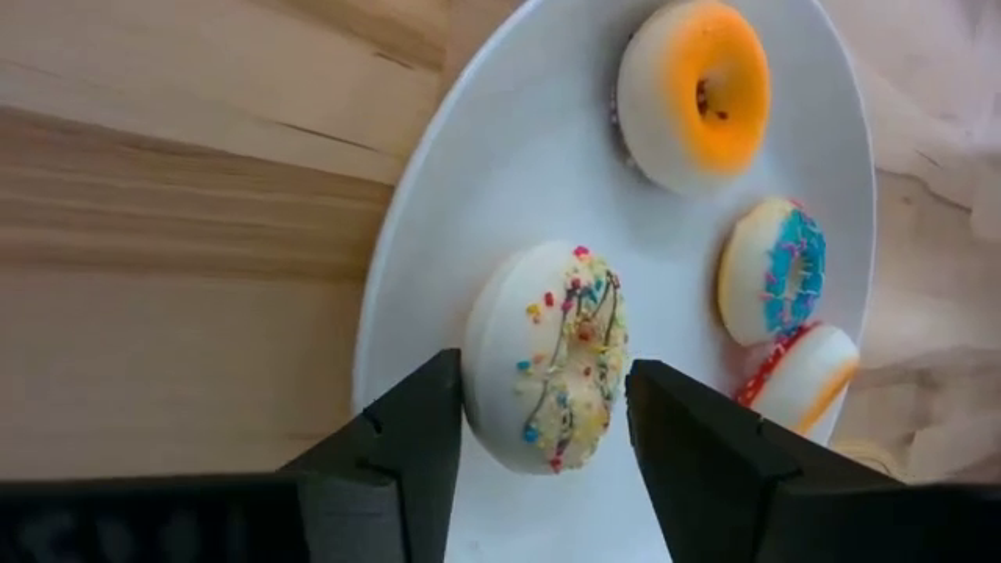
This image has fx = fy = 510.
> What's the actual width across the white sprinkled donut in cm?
Approximately 3.5 centimetres.
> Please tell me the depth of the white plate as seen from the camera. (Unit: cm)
Approximately 10.5 centimetres.
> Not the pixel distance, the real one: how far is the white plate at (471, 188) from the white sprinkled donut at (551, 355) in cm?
Approximately 3.8 centimetres.
